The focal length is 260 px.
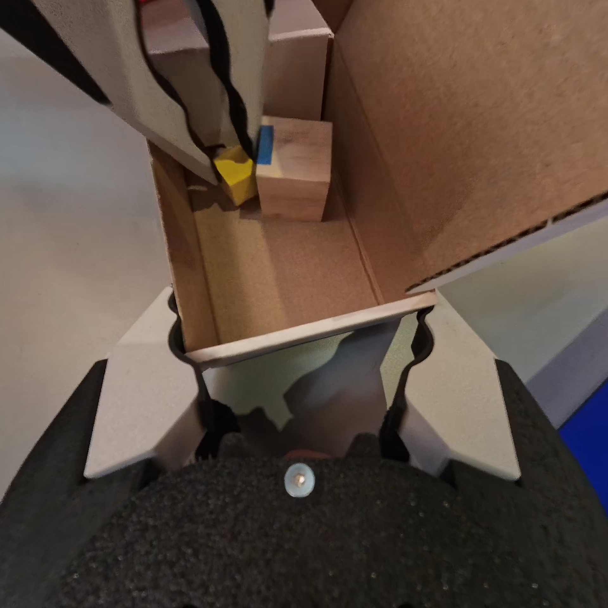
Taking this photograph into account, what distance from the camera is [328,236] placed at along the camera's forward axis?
166 mm

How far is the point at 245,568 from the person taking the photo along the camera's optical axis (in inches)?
1.56

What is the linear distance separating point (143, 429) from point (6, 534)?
0.024 meters

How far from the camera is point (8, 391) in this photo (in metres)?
0.136

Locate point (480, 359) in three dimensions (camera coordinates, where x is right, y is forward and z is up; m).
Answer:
(0.056, 0.082, -0.018)

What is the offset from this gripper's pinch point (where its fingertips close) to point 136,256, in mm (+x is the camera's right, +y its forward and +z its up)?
(-103, 6, 15)

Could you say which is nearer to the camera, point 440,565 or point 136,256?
point 440,565

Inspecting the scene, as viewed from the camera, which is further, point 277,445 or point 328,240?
point 328,240

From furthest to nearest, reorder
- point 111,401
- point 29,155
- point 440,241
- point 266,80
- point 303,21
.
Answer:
point 303,21
point 29,155
point 266,80
point 440,241
point 111,401

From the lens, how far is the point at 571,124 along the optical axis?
0.067 m

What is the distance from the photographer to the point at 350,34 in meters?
0.127

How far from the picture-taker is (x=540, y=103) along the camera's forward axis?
0.236 feet

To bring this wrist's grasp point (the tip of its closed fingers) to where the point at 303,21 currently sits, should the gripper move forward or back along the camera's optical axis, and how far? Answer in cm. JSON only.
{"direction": "forward", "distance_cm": 6.1}

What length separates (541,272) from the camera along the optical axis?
0.563 feet

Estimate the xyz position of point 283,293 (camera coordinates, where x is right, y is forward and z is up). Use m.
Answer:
(-0.013, 0.155, 0.006)

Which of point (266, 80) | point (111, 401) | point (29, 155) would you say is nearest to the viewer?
point (111, 401)

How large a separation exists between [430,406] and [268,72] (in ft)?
0.602

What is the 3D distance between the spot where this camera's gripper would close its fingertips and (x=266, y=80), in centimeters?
11.6

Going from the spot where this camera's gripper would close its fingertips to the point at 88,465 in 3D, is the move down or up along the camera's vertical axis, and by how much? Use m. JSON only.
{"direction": "down", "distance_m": 0.050}

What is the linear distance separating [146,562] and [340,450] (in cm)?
11.5

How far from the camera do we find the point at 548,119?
7.1 cm

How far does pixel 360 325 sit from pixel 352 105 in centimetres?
11.9

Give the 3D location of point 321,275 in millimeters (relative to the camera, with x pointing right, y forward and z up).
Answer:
(11, 160, 18)

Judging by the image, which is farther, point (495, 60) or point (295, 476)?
point (495, 60)

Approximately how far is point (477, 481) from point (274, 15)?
327 millimetres

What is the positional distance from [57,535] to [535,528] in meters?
0.086

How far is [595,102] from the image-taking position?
0.207ft
